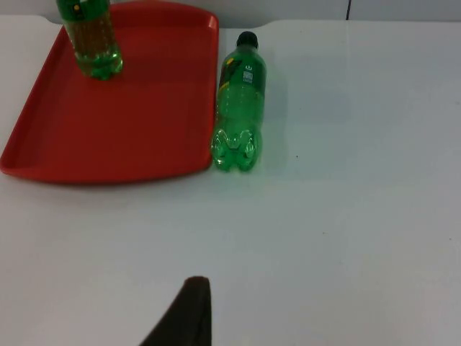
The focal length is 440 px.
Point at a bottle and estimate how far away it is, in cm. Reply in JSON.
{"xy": [235, 140], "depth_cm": 48.1}
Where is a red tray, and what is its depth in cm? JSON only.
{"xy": [140, 125], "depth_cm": 57.6}
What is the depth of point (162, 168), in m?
0.500
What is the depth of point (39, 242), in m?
0.468
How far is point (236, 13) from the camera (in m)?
0.733
